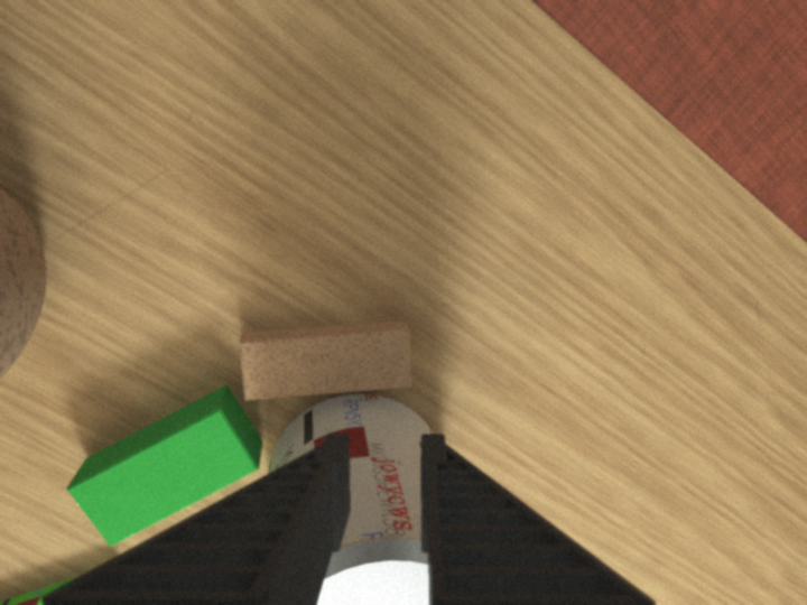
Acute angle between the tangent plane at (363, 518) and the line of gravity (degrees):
0
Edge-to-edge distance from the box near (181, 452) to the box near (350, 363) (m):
0.006
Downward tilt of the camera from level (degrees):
73
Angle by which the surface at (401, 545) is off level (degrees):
47
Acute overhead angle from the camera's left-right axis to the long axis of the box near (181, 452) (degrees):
26
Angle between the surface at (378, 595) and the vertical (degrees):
90
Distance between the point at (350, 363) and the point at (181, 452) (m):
0.071
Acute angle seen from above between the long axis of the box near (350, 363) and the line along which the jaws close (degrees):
1
